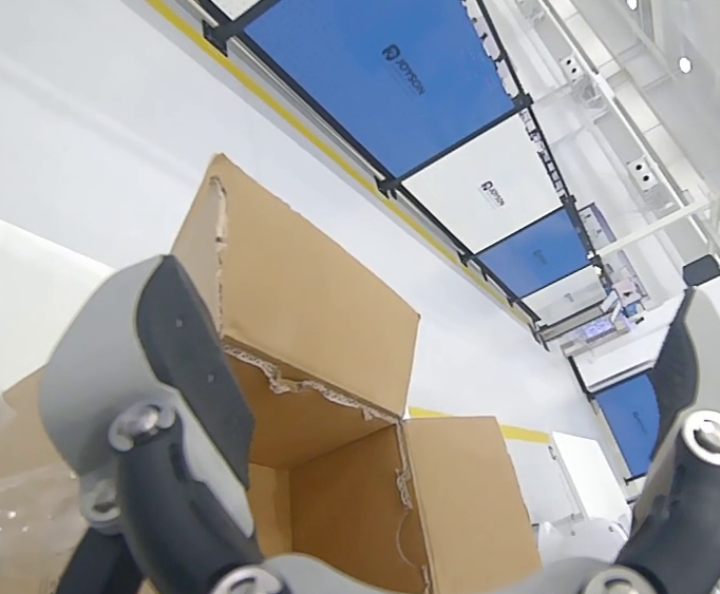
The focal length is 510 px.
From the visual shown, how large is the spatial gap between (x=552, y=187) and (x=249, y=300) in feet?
12.81

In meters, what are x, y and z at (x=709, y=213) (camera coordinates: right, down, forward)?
(5.867, -1.389, 7.652)

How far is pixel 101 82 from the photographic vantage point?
5.187 ft

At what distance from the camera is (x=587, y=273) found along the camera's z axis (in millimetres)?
5422

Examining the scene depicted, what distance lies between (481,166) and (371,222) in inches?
39.83

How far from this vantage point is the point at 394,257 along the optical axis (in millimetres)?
3101

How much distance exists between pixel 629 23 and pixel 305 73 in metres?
9.42

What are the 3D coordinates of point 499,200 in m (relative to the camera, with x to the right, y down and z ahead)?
(1.100, -0.757, 3.852)

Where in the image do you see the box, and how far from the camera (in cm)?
[351, 473], 54.5 cm

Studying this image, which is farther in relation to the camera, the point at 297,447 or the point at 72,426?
the point at 297,447

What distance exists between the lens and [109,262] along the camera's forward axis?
1319 millimetres

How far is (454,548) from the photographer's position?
1.549 ft

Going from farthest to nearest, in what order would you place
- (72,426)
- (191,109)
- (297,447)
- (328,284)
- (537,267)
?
(537,267) → (191,109) → (297,447) → (328,284) → (72,426)

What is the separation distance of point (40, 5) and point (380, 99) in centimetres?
169.5

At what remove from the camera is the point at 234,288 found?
1.265 feet

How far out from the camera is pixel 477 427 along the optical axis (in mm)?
567

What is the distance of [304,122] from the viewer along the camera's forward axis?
9.139 ft

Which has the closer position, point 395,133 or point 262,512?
point 262,512
